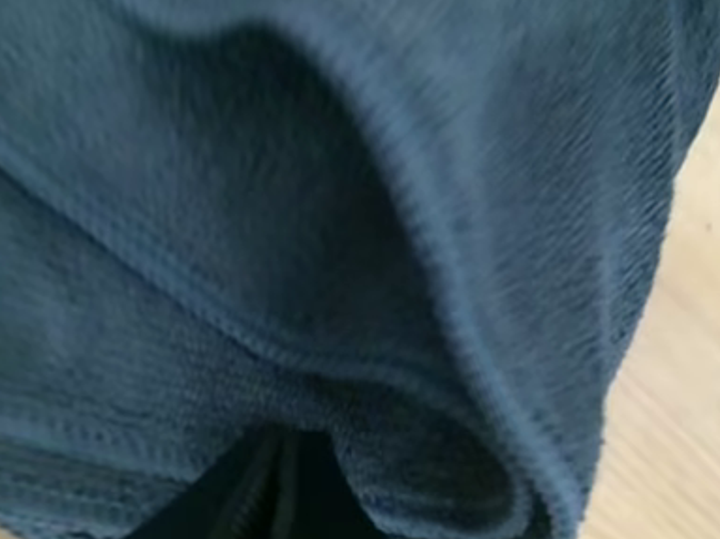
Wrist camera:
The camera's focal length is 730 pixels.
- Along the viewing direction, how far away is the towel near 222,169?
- about 128 millimeters
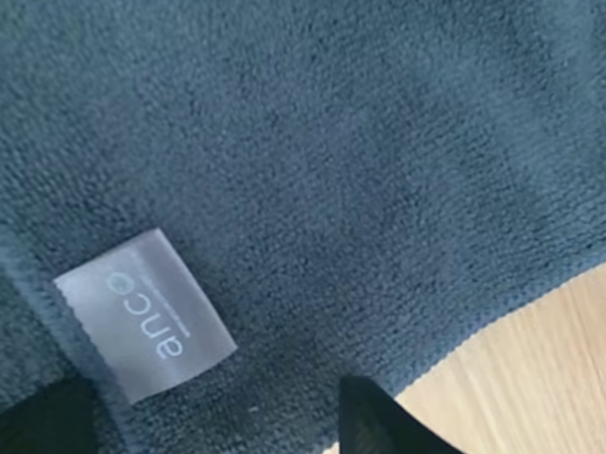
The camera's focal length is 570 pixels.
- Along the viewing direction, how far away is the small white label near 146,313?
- about 92 millimeters
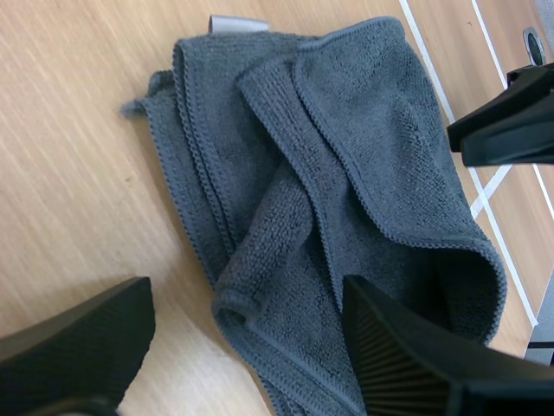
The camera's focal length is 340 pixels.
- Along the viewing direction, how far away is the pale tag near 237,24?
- about 151 millimeters
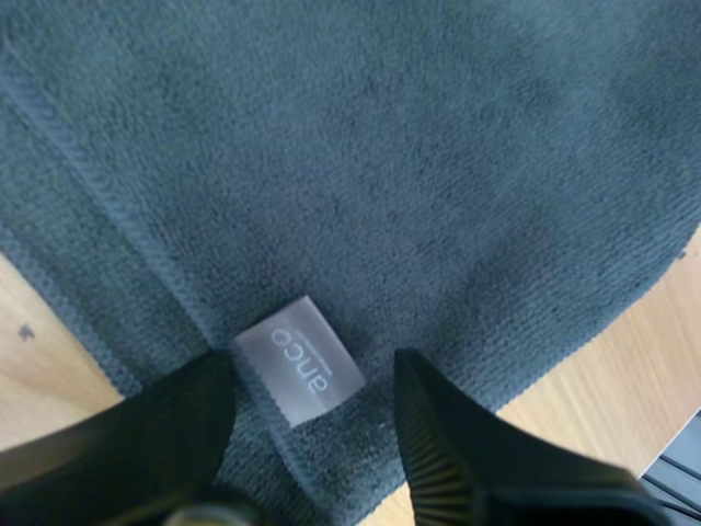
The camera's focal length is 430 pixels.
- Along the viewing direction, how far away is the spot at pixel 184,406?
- about 77 millimeters
